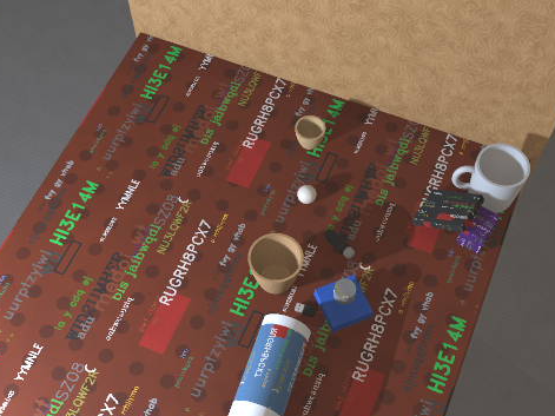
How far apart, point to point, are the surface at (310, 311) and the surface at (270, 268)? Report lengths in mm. 94 mm.
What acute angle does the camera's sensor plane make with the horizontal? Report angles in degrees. 31°.
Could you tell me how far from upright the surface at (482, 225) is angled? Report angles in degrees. 89°.
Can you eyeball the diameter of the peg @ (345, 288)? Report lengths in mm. 31 mm.
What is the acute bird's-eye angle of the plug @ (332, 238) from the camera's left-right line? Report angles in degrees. 48°.
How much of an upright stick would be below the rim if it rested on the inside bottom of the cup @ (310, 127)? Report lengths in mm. 35 mm.
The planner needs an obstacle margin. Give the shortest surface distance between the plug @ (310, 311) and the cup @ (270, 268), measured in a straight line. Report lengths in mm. 24 mm.
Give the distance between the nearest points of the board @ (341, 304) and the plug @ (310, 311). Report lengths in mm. 7 mm.
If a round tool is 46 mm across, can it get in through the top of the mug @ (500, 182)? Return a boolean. True
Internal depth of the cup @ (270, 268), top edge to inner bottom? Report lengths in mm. 64 mm.
